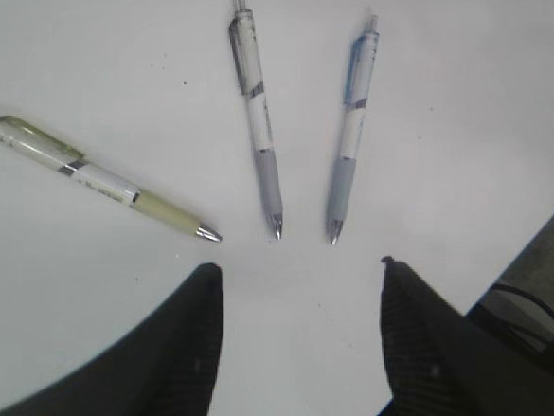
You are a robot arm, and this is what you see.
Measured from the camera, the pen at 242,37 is 28.4 centimeters away.
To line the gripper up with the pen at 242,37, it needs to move 3.5 centimeters to the left.
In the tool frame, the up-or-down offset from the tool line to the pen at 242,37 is 4.8 centimeters up.
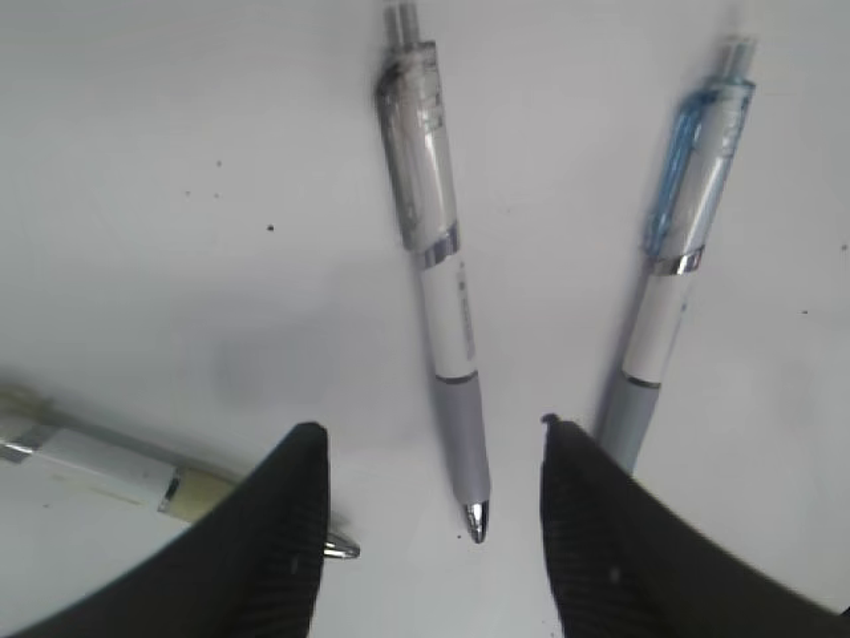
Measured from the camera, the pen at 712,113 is 16.9 centimeters away.
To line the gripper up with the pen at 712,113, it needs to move 7.1 centimeters to the right.
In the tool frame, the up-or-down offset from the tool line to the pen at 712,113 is 5.6 centimeters up.
